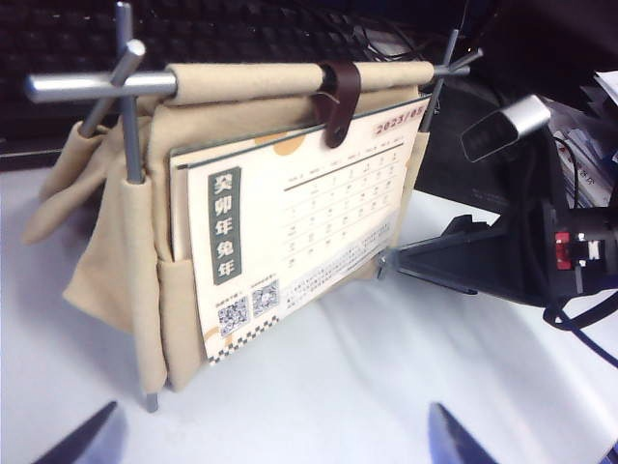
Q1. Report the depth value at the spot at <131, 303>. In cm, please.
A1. 18.1 cm or so.

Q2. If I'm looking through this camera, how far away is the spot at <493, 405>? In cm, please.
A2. 32.1 cm or so.

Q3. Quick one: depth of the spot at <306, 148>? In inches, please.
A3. The camera is 7.3 in from the spot at <306, 148>.

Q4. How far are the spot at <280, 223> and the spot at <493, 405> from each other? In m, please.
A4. Approximately 0.228 m.

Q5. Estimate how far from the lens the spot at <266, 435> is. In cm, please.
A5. About 23.9 cm from the camera.

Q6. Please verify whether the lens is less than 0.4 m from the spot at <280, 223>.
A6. Yes

